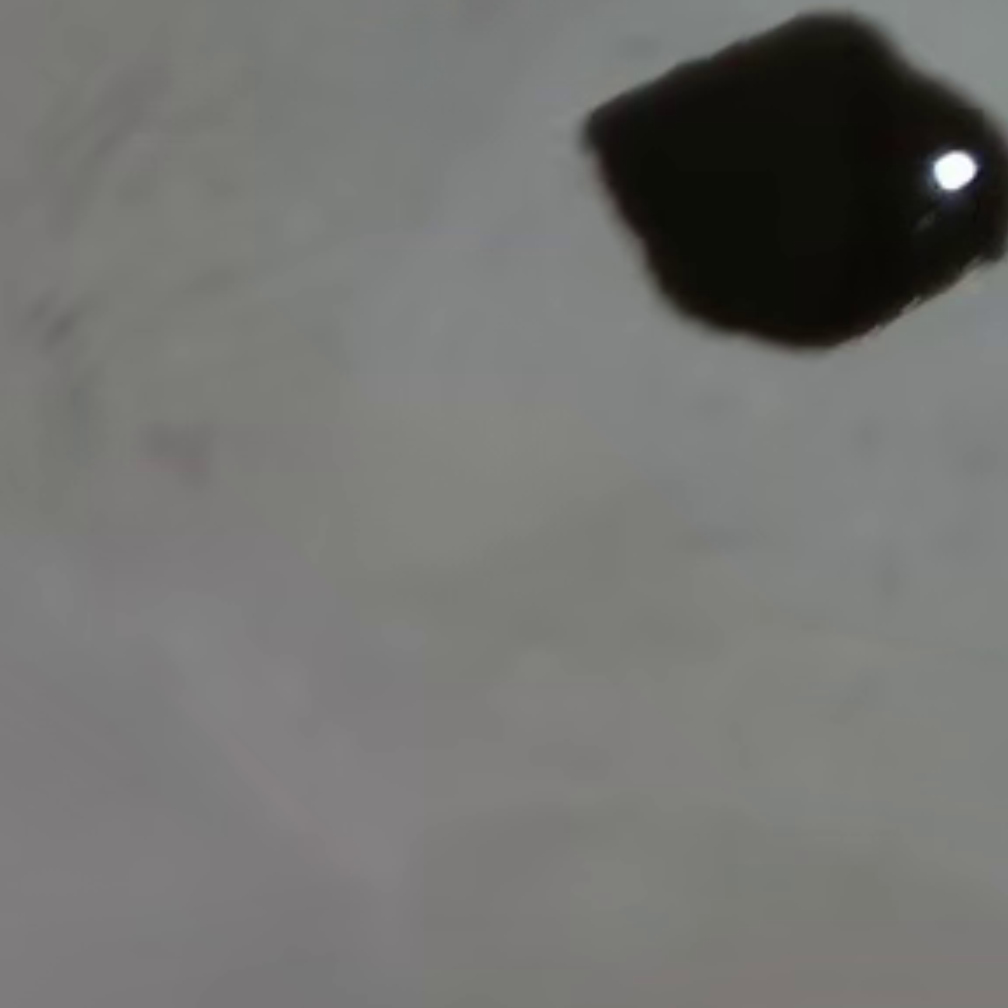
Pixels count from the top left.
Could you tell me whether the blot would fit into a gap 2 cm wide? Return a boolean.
False

